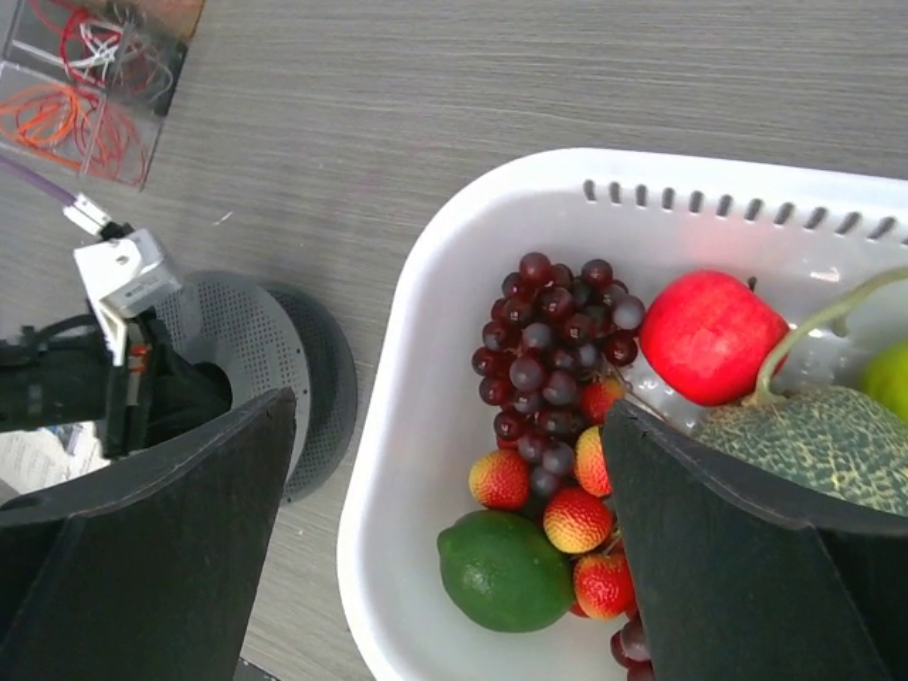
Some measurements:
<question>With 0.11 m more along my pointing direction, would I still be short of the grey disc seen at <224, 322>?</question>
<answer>Yes</answer>
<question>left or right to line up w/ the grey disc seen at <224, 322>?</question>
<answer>Left, judging by the image.</answer>
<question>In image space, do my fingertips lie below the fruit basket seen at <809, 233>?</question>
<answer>Yes.</answer>
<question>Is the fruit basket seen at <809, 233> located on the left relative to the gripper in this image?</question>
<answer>No</answer>
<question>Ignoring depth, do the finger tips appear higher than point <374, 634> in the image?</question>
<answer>Yes.</answer>
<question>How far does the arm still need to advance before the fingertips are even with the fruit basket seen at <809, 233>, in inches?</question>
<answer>4.4 in or so.</answer>
